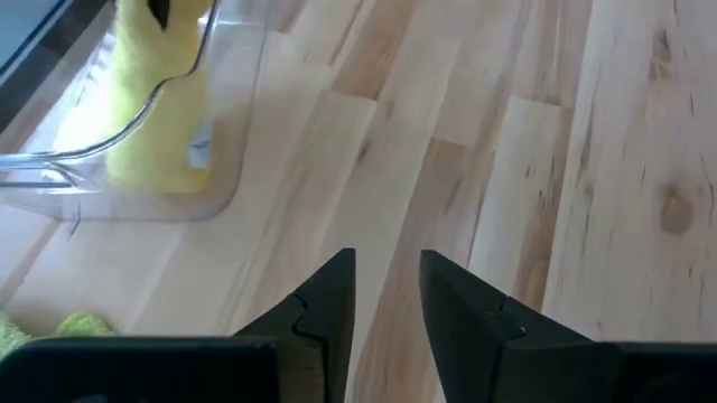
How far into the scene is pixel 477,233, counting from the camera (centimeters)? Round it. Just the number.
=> 21
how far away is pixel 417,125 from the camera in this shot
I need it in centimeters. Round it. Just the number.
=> 24
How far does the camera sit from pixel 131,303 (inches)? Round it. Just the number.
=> 8
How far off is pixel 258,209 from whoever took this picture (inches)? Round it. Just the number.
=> 9
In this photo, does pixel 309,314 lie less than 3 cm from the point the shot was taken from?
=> no
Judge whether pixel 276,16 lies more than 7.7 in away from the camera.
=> yes
